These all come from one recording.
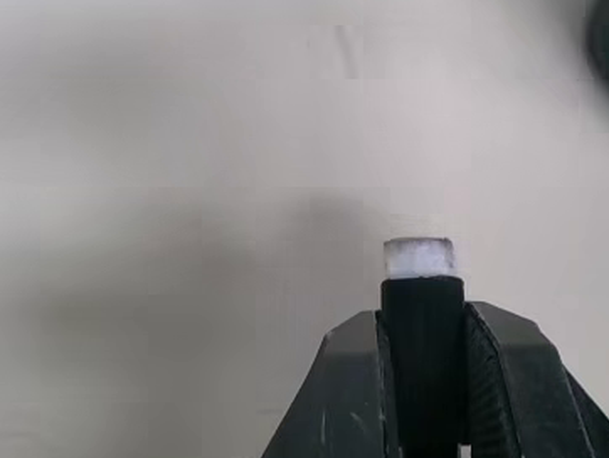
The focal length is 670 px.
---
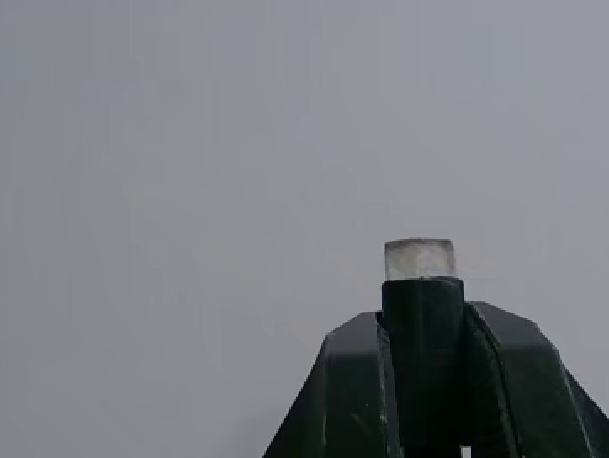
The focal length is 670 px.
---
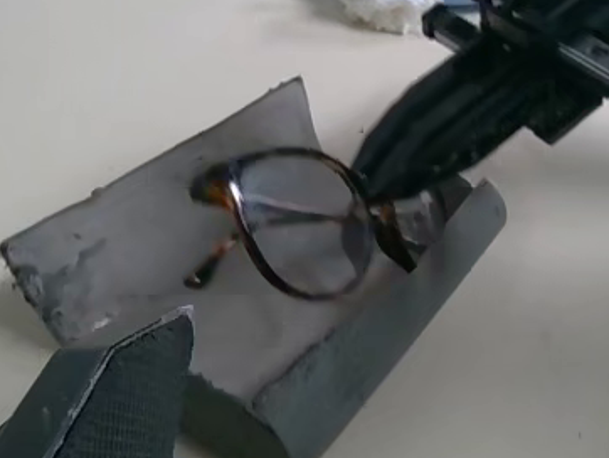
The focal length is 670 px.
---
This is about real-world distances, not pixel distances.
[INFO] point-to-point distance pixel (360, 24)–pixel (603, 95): 270 mm.
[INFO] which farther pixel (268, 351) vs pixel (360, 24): Pixel (360, 24).
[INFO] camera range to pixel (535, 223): 299 mm.
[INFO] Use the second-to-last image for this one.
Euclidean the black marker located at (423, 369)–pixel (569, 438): 29 mm.
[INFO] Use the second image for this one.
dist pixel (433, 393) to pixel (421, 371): 3 mm.
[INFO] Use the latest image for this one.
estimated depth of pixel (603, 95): 206 mm.
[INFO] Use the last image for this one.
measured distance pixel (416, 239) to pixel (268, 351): 73 mm.
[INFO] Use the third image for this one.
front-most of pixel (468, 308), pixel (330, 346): Pixel (330, 346).
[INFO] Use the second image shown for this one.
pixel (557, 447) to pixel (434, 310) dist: 31 mm.
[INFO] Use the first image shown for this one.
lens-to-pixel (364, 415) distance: 68 mm.
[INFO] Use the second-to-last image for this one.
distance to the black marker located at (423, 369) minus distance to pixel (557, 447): 28 mm.
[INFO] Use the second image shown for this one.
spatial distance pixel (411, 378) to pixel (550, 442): 29 mm.
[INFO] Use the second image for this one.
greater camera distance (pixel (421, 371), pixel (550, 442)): Pixel (421, 371).
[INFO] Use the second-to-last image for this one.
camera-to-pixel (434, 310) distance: 91 mm.
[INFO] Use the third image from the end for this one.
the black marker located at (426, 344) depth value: 89 mm.
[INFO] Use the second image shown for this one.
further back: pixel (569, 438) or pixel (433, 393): Pixel (433, 393).
